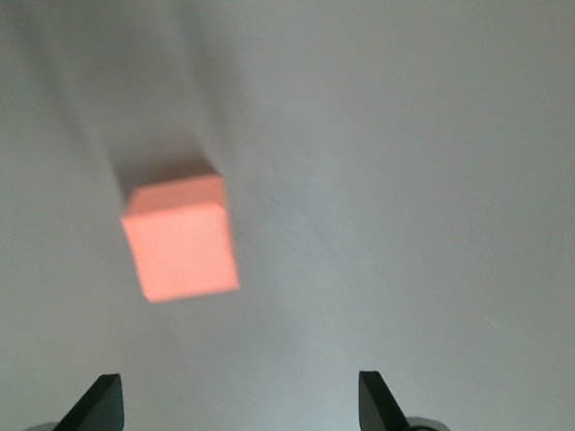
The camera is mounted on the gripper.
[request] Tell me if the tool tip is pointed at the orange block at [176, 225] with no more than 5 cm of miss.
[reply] no
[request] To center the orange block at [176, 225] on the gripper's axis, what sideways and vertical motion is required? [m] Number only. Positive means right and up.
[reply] [-0.041, 0.056]
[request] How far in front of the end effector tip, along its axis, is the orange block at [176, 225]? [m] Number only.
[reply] 0.077
